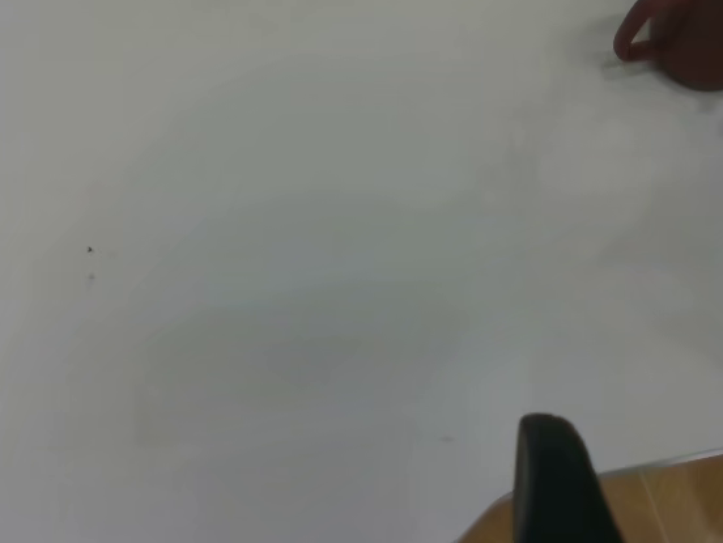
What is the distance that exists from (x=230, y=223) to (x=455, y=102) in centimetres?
18.9

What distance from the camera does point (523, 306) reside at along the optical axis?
1.696 feet

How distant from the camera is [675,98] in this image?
23.29 inches

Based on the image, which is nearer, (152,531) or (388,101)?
(152,531)

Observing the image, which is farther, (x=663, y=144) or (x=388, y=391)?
(x=663, y=144)

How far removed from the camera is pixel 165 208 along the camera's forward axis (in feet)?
1.825

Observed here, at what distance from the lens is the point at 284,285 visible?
20.77 inches

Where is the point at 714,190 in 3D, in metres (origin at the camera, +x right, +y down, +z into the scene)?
(0.245, -0.056, 0.555)

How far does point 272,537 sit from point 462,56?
0.375 metres

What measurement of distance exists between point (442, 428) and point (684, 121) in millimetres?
294

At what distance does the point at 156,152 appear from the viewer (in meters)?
0.578

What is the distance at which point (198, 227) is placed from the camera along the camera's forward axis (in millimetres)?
549

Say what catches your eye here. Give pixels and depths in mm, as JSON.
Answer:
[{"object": "red cup", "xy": [721, 29], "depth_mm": 541}]

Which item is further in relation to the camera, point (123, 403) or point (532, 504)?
point (123, 403)

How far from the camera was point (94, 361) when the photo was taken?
50.6 cm

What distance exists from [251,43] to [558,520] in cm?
57.9

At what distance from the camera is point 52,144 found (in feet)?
1.912

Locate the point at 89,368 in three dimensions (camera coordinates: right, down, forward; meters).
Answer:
(-0.169, 0.060, 0.504)
